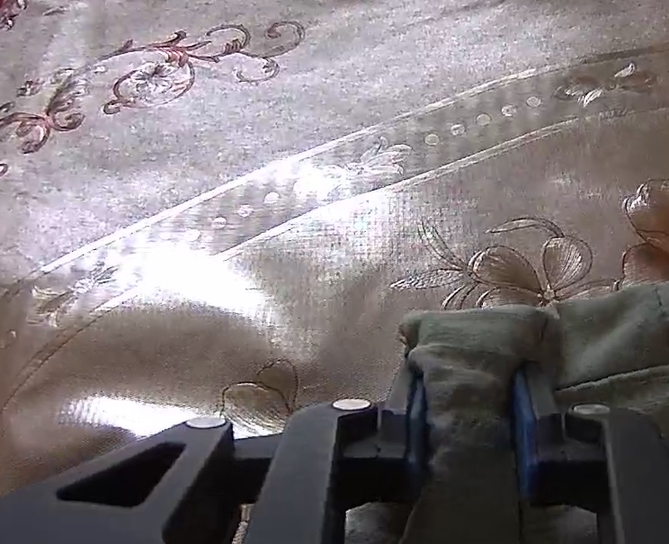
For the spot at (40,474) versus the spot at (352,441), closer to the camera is the spot at (352,441).
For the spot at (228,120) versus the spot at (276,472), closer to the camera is the spot at (276,472).
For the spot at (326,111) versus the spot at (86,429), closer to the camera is the spot at (86,429).
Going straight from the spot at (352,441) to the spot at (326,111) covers 6.7 in.
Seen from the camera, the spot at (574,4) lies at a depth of 10.3 in.
